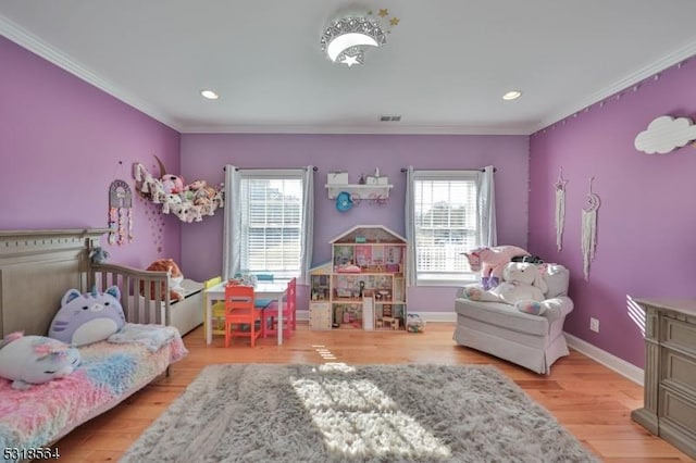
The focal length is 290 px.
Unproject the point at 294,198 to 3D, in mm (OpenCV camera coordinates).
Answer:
(-715, -440, 3830)

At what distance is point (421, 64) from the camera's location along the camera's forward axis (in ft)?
7.50

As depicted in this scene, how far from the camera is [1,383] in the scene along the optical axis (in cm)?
155

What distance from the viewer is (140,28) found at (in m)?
1.89

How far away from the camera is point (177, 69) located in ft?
7.81

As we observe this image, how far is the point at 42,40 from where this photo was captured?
2025mm

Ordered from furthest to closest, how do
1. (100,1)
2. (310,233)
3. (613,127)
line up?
1. (310,233)
2. (613,127)
3. (100,1)

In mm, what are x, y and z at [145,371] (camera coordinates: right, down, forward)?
(-1405, 968, 1998)

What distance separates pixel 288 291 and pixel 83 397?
78.1 inches

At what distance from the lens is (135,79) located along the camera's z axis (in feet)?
8.43

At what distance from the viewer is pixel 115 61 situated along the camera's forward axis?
2.28 m

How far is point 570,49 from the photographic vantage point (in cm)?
207

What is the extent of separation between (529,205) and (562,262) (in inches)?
35.4

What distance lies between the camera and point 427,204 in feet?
12.6

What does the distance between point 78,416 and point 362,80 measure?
2.97 meters

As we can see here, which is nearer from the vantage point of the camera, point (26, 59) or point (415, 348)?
point (26, 59)

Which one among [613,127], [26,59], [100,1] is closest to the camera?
[100,1]

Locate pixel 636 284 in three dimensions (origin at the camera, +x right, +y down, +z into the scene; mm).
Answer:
(2403, 439, 2400)

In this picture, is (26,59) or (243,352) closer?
(26,59)

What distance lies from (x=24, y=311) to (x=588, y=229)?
4643 mm

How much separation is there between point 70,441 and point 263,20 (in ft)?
9.15

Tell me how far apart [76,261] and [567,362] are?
441 centimetres

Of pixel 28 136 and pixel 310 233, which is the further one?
pixel 310 233
